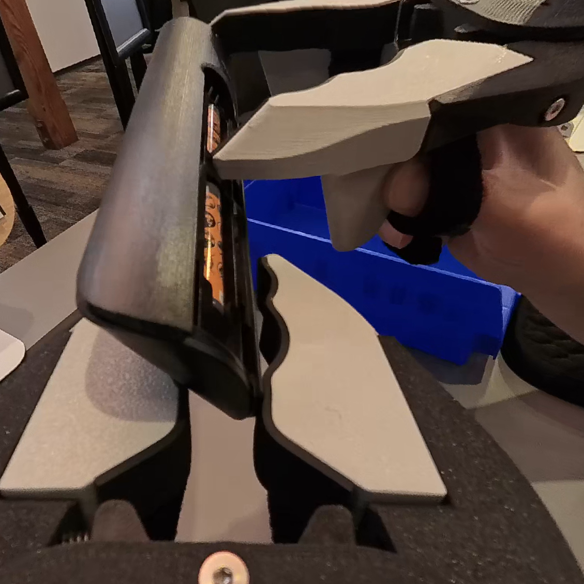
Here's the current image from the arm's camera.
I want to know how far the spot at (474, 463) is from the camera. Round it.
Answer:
Approximately 3 in.
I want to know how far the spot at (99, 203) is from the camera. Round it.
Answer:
Approximately 83 in.
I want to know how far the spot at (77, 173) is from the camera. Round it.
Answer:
Approximately 95 in.
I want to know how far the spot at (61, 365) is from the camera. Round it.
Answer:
Approximately 3 in.
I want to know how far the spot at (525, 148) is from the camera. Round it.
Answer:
Approximately 7 in.
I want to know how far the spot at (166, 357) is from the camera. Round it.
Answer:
Approximately 3 in.
